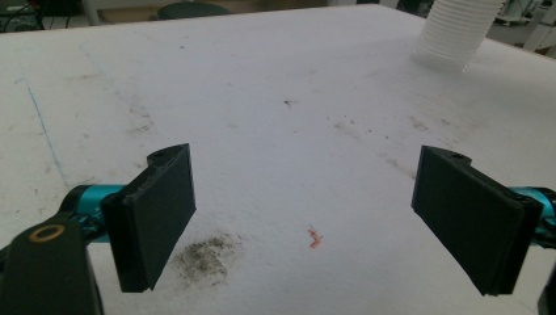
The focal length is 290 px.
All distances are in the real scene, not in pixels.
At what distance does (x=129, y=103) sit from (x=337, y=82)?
0.198 metres

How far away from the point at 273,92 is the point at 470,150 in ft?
0.566

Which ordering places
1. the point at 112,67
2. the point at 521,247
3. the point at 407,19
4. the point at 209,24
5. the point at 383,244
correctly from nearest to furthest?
the point at 521,247, the point at 383,244, the point at 112,67, the point at 209,24, the point at 407,19

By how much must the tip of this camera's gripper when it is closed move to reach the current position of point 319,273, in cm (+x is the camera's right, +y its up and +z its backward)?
(0.9, -4.6, -1.8)

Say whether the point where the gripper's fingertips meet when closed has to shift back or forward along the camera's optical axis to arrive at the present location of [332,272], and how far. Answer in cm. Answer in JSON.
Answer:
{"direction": "forward", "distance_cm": 1.9}

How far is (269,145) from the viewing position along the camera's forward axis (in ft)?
0.663

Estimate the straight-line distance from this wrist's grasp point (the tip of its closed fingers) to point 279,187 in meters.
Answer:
0.059

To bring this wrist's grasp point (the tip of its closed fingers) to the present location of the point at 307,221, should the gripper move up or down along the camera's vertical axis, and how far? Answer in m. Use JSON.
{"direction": "down", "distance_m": 0.027}

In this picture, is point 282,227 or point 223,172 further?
point 223,172

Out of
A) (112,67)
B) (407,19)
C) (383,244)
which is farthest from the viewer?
(407,19)

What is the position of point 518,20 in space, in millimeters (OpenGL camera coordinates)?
(3349, 1911, -3940)

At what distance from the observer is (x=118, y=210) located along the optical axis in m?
0.061

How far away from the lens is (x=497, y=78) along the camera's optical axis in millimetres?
374

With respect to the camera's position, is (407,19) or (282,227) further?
(407,19)

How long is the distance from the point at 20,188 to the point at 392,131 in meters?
0.249

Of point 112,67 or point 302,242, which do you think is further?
point 112,67

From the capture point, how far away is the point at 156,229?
0.071 meters

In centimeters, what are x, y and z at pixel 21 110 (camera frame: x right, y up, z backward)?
(-18.0, 3.3, -19.8)

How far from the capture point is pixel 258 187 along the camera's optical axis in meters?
0.169

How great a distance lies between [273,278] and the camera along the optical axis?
0.417 feet

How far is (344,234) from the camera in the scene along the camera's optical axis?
150 millimetres

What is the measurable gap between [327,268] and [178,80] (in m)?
0.210

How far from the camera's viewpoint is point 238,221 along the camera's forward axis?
0.149 m

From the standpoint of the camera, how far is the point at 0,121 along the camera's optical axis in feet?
0.613

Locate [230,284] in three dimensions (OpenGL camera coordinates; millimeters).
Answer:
(-21, -55, -123)

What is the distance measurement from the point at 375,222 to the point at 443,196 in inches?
2.94

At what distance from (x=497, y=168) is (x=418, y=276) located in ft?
0.437
